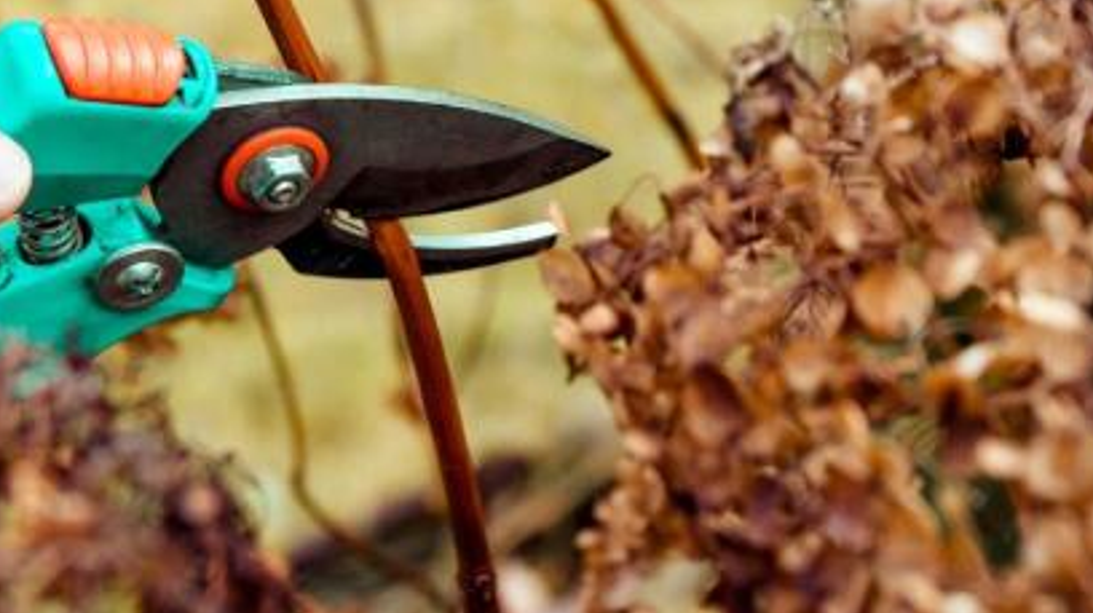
### How far are the shear blade at <360, 167> and the pruning shears at <151, 180> from each other in cm?
They're about 3.9cm apart.

### How far are the spot at pixel <1083, 592> and the spot at pixel <202, 140> from each other in cm?
They're about 20.6cm apart.

### How far are the spot at pixel <429, 153> and the spot at pixel <140, 143> from each other in cm?
They're about 5.6cm apart.

### What depth would a depth sensor at the camera report for the shear blade at <360, 167> in cm?
I'd estimate 63.7cm.

### What is the depth value of the pruning shears in cm?
That's 62.8cm.

### How far from the camera would you say the spot at pixel <140, 143> is in cm?
Maybe 61.9cm.

### Find the depth of the spot at pixel <1083, 592>. (in cm)
47.6cm.

### Is distance camera to the spot at pixel <202, 140> smaller than 40cm?
Nope.

